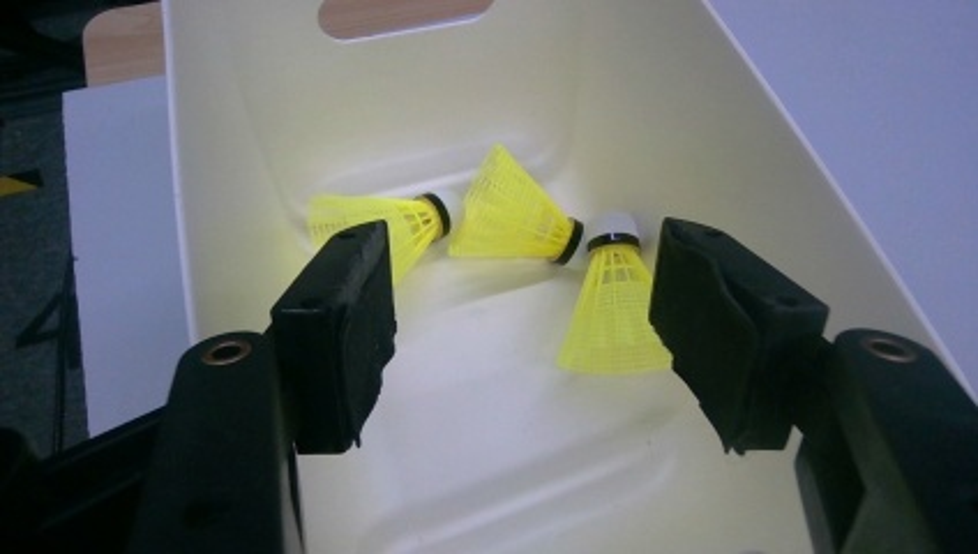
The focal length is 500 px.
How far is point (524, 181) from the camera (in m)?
0.262
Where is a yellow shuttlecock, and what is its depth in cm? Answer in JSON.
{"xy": [515, 225], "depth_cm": 26.7}
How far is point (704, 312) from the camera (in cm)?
8.8
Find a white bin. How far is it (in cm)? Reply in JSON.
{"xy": [520, 455], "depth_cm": 24.9}
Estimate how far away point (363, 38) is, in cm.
23.7
